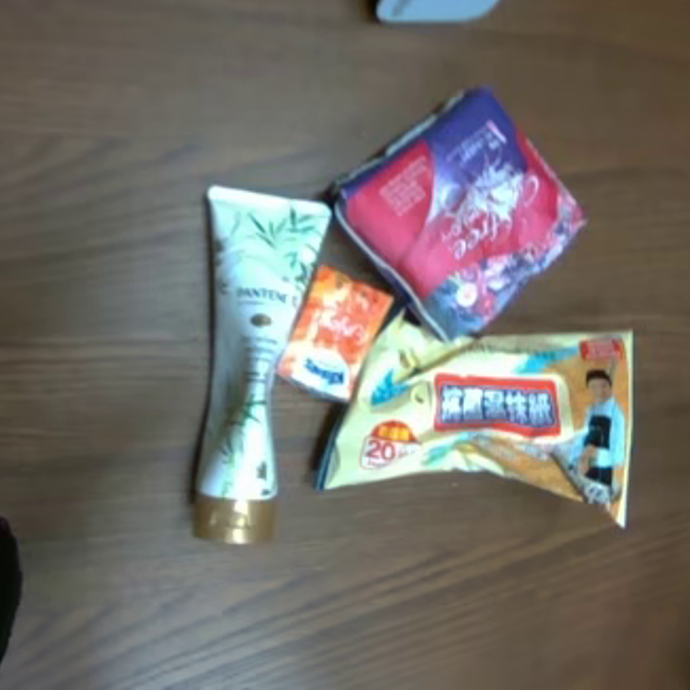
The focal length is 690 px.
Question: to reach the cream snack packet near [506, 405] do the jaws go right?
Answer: Yes.

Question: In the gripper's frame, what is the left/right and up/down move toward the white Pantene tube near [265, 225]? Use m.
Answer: 0.059 m to the left / 0.069 m down.

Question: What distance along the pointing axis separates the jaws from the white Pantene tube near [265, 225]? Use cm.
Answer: 33.6 cm.

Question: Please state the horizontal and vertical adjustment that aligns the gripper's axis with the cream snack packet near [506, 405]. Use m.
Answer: 0.098 m to the right / 0.188 m down.

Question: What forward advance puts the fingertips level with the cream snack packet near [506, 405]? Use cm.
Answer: 31.6 cm.

